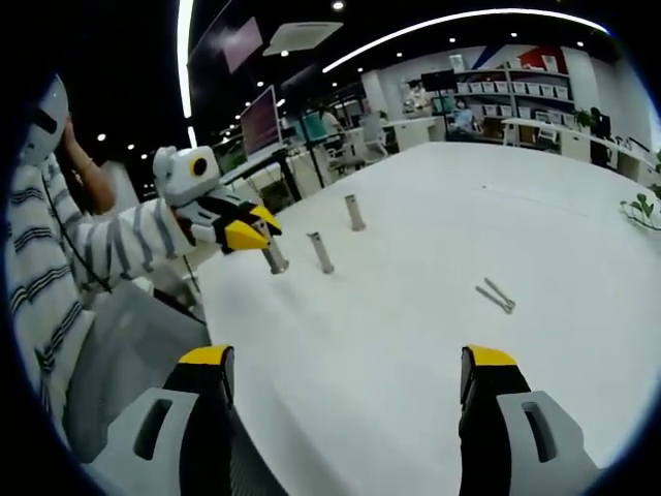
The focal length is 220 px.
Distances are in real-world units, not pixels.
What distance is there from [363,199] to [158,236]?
44.2 cm

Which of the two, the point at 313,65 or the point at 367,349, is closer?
the point at 367,349

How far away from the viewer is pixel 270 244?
22.3 centimetres

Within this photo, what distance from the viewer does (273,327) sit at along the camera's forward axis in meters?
0.26

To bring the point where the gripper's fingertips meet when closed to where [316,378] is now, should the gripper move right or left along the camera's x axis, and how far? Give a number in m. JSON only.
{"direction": "left", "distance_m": 0.027}

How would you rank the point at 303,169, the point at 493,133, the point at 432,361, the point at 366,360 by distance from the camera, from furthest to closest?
1. the point at 493,133
2. the point at 303,169
3. the point at 366,360
4. the point at 432,361

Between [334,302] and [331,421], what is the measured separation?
146 mm

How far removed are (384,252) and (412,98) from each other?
5.15 meters

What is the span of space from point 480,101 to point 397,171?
194.04 inches

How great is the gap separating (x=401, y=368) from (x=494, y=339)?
93mm

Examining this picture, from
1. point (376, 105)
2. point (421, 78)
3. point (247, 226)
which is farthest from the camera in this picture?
point (376, 105)

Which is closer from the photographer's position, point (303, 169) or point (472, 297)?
point (472, 297)

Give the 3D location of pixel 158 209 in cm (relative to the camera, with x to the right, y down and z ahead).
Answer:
(-25.6, -6.1, 22.4)

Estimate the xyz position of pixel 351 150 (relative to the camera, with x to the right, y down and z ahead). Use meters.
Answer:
(0.166, -1.580, 3.115)

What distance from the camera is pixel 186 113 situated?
300.5 centimetres

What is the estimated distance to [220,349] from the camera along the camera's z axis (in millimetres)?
91

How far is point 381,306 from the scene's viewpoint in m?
0.24

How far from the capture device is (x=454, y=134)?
126.99 inches

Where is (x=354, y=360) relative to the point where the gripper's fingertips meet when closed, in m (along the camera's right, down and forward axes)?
(0.009, 0.041, 0.066)

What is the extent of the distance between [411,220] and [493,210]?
16.0 centimetres

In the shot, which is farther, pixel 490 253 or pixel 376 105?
pixel 376 105

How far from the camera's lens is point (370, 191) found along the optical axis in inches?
21.88

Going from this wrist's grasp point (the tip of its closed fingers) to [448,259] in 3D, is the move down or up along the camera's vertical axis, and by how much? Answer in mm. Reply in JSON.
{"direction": "up", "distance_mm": 53}

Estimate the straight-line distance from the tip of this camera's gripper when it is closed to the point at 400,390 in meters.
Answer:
0.07

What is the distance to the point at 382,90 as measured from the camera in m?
4.74

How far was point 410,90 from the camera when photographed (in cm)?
392.8

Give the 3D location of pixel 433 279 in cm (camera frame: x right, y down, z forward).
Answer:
(11.1, 3.2, 24.7)
